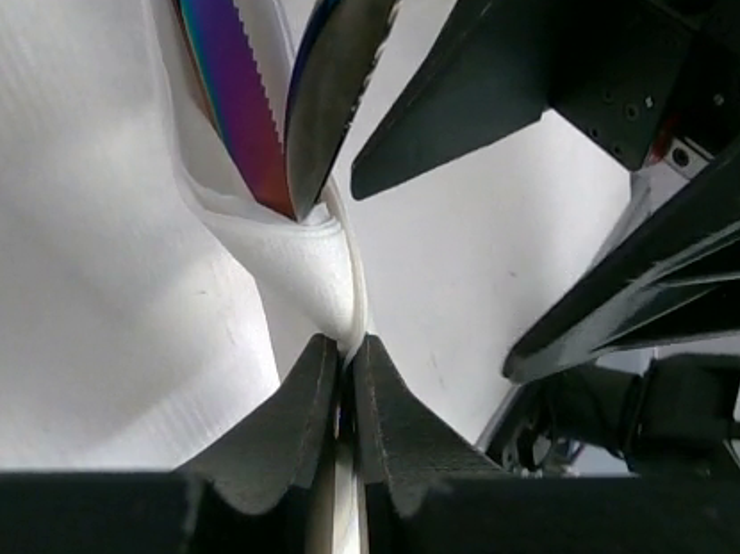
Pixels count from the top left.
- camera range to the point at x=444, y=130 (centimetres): 21
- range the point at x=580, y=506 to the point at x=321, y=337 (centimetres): 11
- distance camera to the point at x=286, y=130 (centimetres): 12
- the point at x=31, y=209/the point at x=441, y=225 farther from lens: point at x=441, y=225
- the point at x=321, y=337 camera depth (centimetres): 14
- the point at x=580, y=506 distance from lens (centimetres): 3
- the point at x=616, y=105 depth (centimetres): 21
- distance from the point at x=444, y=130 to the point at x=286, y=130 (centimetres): 10
